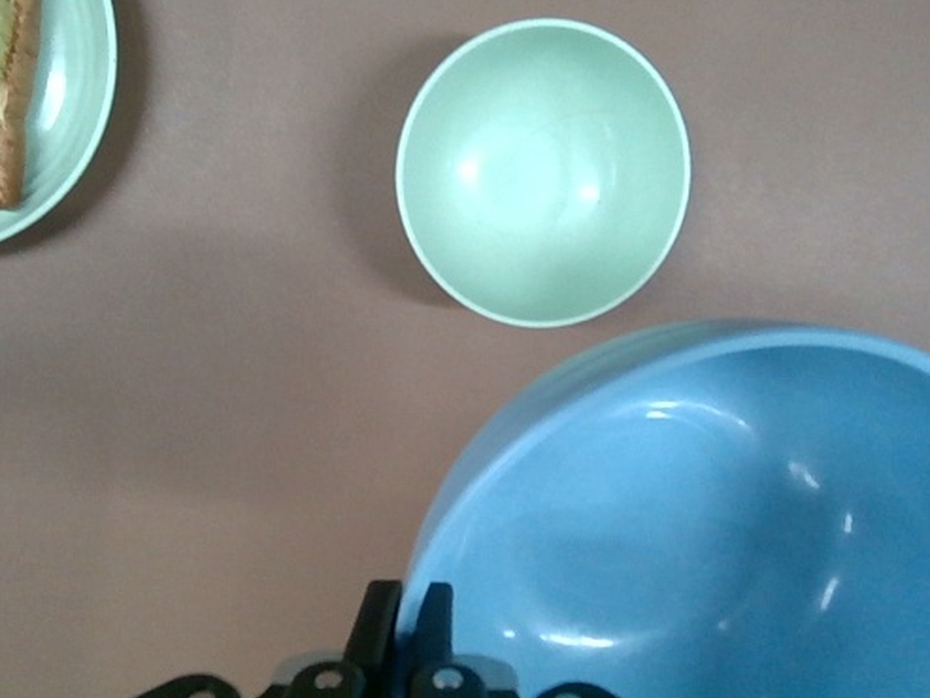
width of the pale green bowl located at (546, 153) in scene ... 5.3 inches
the pale green bowl located at (546, 153) camera distance ... 14.5 inches
the blue bowl located at (755, 527) distance from lens ... 7.4 inches
